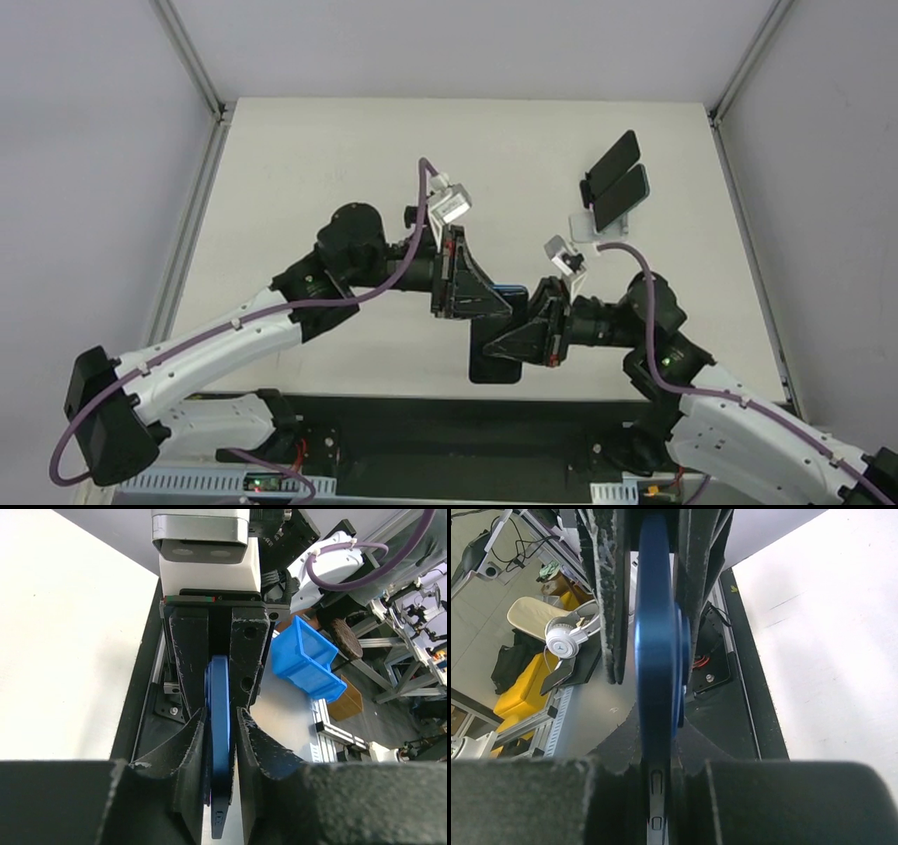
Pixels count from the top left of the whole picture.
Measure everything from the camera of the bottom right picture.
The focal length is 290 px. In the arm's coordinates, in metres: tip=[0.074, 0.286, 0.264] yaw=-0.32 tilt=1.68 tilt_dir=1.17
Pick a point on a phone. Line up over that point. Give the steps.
Phone: pixel (657, 658)
Going straight down, the gripper lands at: (807, 837)
Error right in the picture ≈ 0.048 m, after correcting for the viewing angle (in raw pixels, the point is left of the landing spot)
Error up in the picture ≈ -0.055 m, after correcting for the viewing angle (in raw pixels, the point is above the landing spot)
Picture right, in the arm's axes = (cos(yaw), sin(yaw)) = (cos(-0.32), sin(-0.32)) = (0.949, -0.315)
Picture up, in the arm's axes = (-sin(yaw), cos(yaw)) = (0.315, 0.949)
Move = error right * picture right + error up * picture up = 0.048 * (0.949, -0.315) + (-0.055) * (0.315, 0.949) = (0.028, -0.067) m
Target = tip + move = (0.074, 0.286) + (0.028, -0.067) = (0.102, 0.219) m
Distance to move = sqrt(0.028^2 + (-0.067)^2) = 0.073 m
Lined up already (within 0.02 m)? 0.073 >= 0.02, so no
